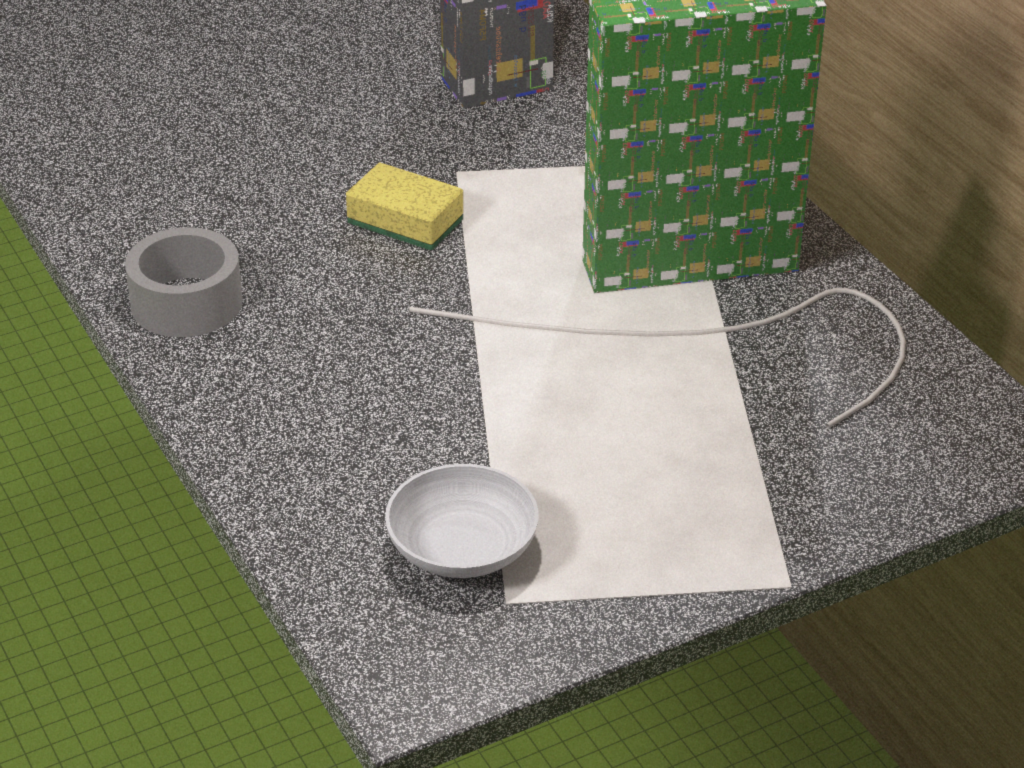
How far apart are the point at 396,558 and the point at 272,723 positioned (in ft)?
3.44

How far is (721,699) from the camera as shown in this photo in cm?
273.3

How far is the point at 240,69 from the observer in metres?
2.28

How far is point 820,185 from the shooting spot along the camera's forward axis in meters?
2.41

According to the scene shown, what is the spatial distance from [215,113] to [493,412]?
1.805 feet

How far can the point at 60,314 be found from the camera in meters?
3.34

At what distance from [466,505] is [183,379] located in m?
0.30

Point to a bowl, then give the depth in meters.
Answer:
(461, 520), 1.737 meters

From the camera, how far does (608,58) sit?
1823mm

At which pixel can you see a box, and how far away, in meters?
(697, 138), 1.891 meters

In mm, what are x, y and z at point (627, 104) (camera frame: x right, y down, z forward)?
(98, -237, 1855)

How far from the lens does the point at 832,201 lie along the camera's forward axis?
2395mm

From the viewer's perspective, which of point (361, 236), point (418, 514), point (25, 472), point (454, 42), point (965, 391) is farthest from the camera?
point (25, 472)

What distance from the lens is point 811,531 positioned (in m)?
1.74

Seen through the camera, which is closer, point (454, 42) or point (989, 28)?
point (989, 28)

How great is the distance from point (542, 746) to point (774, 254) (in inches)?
35.75

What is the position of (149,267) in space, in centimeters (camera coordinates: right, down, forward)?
(-32.5, -10.5, 196.4)

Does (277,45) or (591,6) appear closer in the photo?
(591,6)

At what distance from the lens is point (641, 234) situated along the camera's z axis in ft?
6.38
